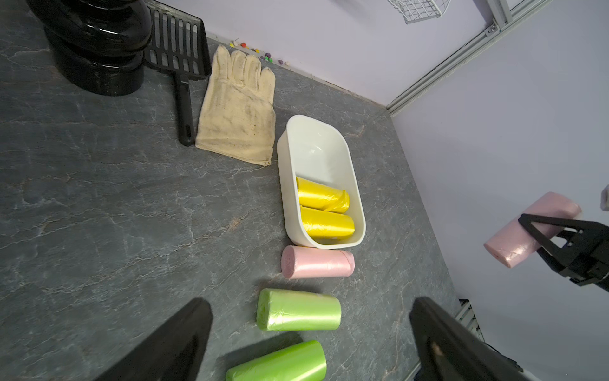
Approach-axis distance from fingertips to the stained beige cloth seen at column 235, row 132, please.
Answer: 0.327 m
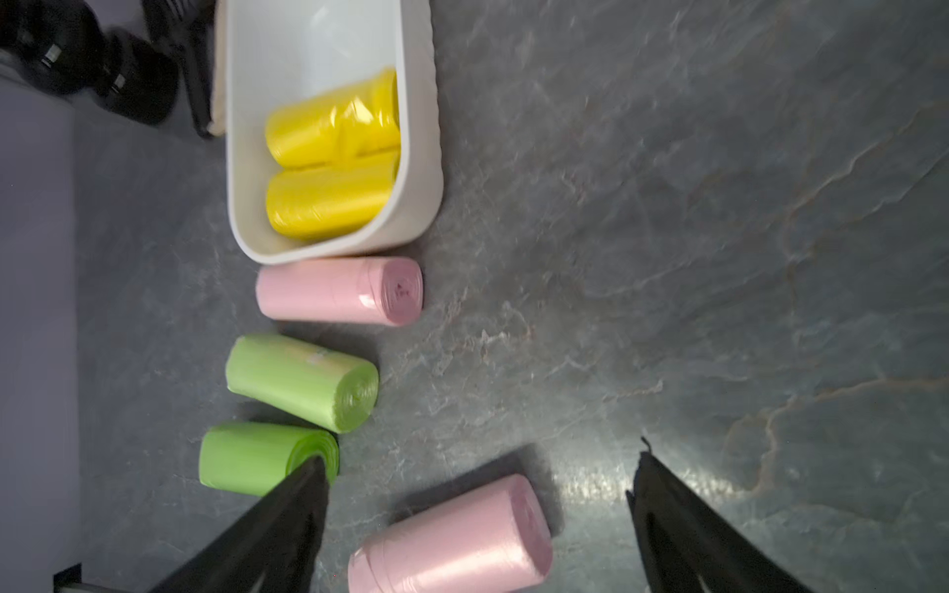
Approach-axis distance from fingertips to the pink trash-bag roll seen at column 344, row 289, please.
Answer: 0.137 m
